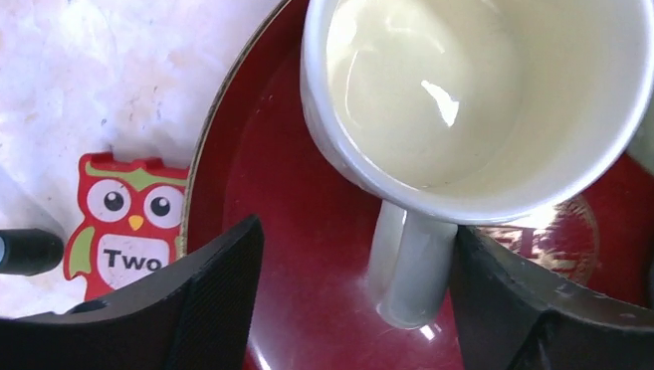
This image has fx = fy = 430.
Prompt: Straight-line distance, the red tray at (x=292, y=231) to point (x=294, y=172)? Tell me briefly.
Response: My estimate is 27 millimetres.

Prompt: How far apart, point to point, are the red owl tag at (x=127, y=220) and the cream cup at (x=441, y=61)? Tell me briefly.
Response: It's about 139 millimetres.

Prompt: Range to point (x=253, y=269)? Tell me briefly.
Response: About 134 millimetres.

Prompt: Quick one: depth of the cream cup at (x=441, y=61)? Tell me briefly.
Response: It's 141 millimetres away.

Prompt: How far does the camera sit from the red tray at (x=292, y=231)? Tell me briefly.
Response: That's 197 millimetres.

